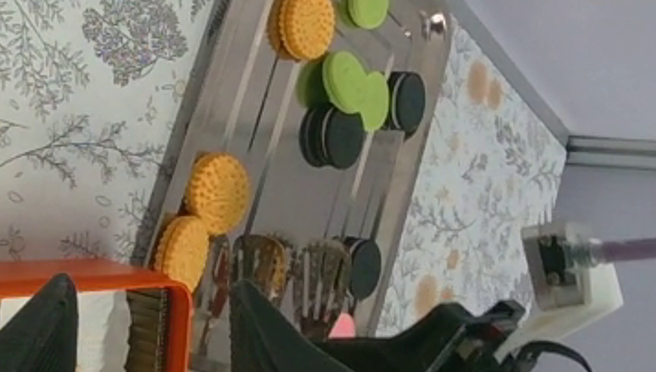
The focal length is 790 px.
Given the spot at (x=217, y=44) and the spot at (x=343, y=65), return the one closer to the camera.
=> the spot at (x=217, y=44)
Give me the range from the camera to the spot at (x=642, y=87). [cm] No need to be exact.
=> about 85cm
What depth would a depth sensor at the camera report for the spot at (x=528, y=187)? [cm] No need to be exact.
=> about 89cm
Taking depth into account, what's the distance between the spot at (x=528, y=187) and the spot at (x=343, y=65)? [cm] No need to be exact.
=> about 39cm
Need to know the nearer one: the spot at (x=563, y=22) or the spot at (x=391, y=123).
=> the spot at (x=391, y=123)
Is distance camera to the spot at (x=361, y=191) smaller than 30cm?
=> no
